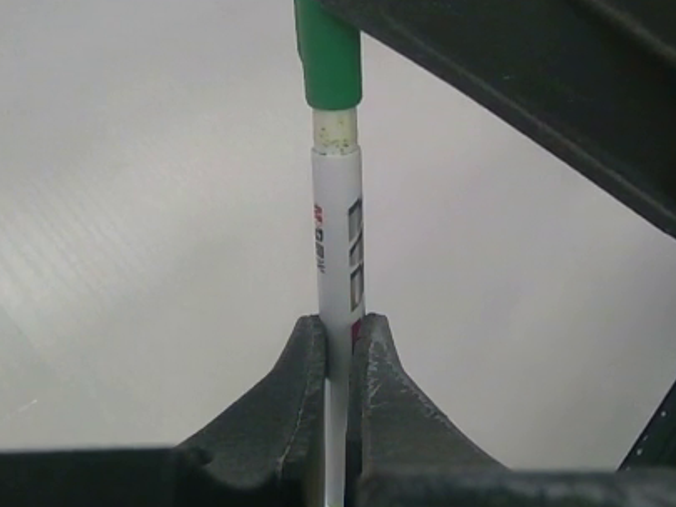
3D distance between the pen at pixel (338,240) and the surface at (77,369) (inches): 8
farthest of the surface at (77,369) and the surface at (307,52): surface at (77,369)
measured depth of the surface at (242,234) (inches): 13
